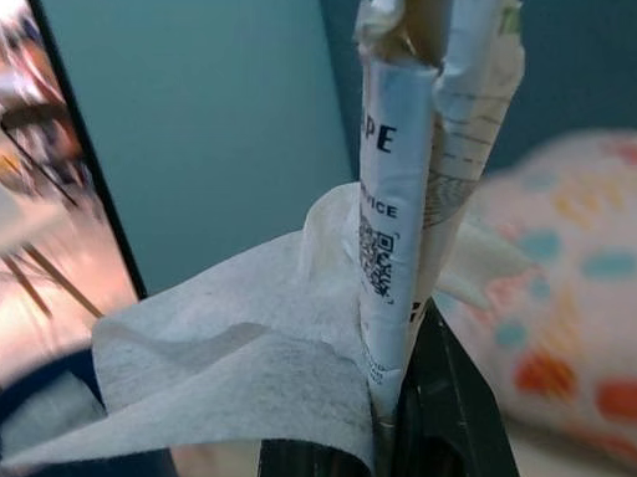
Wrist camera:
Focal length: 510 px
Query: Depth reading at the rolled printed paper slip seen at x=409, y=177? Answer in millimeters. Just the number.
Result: 58
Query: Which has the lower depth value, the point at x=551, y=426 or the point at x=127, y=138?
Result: point at x=551, y=426
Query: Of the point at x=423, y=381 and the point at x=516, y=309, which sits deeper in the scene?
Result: point at x=516, y=309
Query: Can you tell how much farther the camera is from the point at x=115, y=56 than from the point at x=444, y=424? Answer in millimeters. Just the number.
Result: 715
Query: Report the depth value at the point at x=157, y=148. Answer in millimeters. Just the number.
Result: 838
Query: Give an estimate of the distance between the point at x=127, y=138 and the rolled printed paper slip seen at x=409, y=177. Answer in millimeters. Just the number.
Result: 855
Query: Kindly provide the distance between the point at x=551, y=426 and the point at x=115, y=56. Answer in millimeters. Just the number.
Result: 771
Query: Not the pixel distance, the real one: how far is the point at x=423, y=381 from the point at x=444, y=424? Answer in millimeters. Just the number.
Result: 6
